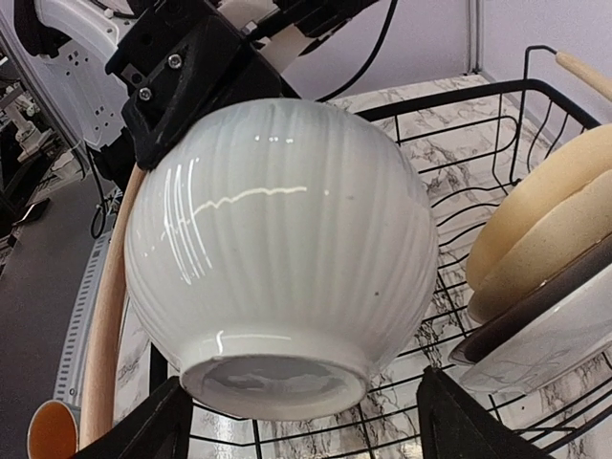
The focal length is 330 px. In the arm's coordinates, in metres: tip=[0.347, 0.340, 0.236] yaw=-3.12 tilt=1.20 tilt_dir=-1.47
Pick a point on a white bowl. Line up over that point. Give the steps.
White bowl: pixel (281, 241)
Going straight down, the gripper lands at: (306, 391)
Offset right in the picture: about 0.004 m
Offset up in the picture: about 0.021 m
Picture right, in the arm's axes = (cos(yaw), sin(yaw)) = (cos(-3.12), sin(-3.12)) = (-1.000, -0.022)
Picture up, in the arm's axes = (-sin(yaw), cos(yaw)) = (0.022, -1.000)
Move = offset right * picture right + offset up * picture up = 0.004 * (-1.000, -0.022) + 0.021 * (0.022, -1.000) = (-0.004, -0.021) m
New position = tip + move = (0.347, 0.340) + (-0.004, -0.021) = (0.343, 0.319) m
Length of the move = sqrt((-0.004)^2 + (-0.021)^2) = 0.021 m
Lined up to begin with (within 0.02 m)? 0.021 >= 0.02, so no
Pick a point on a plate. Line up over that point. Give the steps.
Plate: pixel (564, 337)
Going straight down, the gripper lands at: (306, 391)
Offset right in the picture: about 0.122 m
Offset up in the picture: about 0.014 m
Picture right, in the arm's axes = (cos(yaw), sin(yaw)) = (cos(-3.12), sin(-3.12)) = (-1.000, -0.022)
Picture up, in the arm's axes = (-sin(yaw), cos(yaw)) = (0.022, -1.000)
Move = offset right * picture right + offset up * picture up = 0.122 * (-1.000, -0.022) + 0.014 * (0.022, -1.000) = (-0.122, -0.017) m
New position = tip + move = (0.347, 0.340) + (-0.122, -0.017) = (0.225, 0.323) m
Length of the move = sqrt((-0.122)^2 + (-0.017)^2) = 0.123 m
Lined up to begin with (within 0.02 m)? 0.123 >= 0.02, so no
